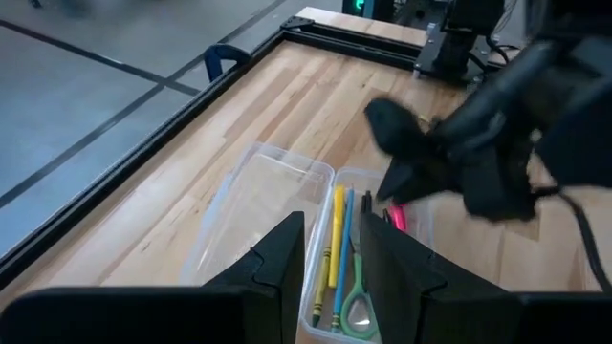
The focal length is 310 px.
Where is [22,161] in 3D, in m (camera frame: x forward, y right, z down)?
(1.799, -1.679, -0.076)

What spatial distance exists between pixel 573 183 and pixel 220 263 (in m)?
0.357

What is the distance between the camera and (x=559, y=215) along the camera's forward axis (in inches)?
16.87

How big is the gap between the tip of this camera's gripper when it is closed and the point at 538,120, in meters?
0.182

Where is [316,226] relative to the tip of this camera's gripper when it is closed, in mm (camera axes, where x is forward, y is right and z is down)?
(312, 2, 52)

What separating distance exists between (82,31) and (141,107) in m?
1.523

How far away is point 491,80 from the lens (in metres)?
0.247

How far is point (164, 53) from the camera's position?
2.600 meters

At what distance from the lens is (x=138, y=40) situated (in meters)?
2.756

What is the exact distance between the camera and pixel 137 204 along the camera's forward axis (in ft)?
1.472

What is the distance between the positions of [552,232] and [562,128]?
31.1cm

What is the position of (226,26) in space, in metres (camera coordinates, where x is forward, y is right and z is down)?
(2.910, -0.776, -1.407)

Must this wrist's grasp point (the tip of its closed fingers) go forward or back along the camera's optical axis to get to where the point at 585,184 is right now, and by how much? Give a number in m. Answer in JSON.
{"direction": "forward", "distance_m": 0.081}

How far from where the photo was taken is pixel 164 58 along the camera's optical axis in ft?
8.341

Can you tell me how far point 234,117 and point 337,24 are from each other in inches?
15.86

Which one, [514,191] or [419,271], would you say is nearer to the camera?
[419,271]

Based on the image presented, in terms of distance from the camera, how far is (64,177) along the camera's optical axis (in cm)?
172.0

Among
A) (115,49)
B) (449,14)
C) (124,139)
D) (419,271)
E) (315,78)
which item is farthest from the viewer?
(115,49)

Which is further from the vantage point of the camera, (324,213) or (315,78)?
(315,78)

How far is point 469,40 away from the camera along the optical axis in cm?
56.3

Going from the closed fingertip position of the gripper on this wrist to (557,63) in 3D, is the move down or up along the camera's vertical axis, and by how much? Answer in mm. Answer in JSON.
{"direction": "up", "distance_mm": 95}

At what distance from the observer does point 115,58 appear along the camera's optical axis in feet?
8.367

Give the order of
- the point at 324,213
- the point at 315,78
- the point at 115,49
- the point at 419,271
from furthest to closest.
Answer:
the point at 115,49 > the point at 315,78 > the point at 324,213 > the point at 419,271

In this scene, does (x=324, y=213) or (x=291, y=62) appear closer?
(x=324, y=213)

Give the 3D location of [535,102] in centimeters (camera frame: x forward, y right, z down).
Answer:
(20.8, 15.4, -4.9)

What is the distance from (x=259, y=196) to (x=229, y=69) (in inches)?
12.92

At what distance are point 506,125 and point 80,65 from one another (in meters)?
3.134
